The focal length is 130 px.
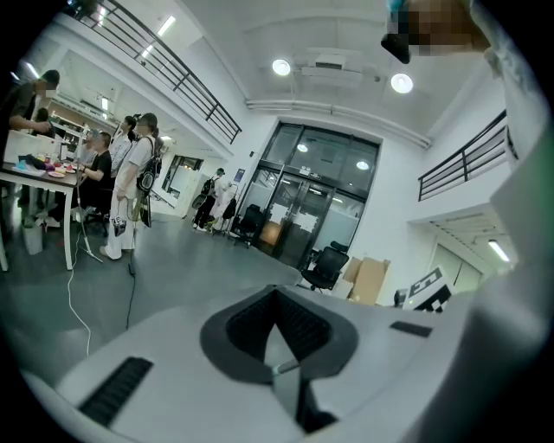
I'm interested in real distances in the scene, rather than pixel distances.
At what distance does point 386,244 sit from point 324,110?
13.086 ft

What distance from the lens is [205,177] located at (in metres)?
3.698

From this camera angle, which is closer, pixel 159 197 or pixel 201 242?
pixel 201 242

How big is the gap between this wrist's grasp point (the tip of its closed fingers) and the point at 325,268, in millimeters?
2433

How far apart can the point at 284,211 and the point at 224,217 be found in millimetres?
1640

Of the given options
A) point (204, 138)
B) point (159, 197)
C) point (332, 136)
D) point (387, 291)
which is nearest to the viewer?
point (387, 291)

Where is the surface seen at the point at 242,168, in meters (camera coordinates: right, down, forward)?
(-1.045, -1.617, 3.725)

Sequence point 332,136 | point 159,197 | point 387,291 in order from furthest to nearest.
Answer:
point 159,197 > point 332,136 > point 387,291

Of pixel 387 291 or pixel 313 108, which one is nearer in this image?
pixel 387 291

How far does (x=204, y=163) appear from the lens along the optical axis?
413.8cm

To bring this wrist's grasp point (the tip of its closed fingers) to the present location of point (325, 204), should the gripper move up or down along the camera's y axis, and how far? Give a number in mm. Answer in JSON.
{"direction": "up", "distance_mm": 509}

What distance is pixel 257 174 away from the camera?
3979 mm

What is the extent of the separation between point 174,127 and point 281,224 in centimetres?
399.3

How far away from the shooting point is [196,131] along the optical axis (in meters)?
2.579

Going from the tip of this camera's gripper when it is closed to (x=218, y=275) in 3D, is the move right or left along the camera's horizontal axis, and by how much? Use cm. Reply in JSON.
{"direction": "left", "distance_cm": 85.8}

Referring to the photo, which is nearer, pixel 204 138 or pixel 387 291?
pixel 387 291

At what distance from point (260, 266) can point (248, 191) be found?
237.4cm

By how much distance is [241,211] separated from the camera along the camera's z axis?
396.2 cm

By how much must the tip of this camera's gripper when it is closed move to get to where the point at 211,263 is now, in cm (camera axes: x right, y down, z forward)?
(-107.8, 63.3, 183.4)

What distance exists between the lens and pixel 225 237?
350.6 cm

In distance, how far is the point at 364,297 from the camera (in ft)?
7.943

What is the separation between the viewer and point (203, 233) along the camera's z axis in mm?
3064

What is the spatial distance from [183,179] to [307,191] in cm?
457.1

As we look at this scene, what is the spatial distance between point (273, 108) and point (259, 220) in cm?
363.4

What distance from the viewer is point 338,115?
117.14 inches

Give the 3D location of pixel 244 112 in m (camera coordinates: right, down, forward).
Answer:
(-1.121, -3.757, 3.627)

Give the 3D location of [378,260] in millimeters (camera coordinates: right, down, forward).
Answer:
(2399, 915, 2571)
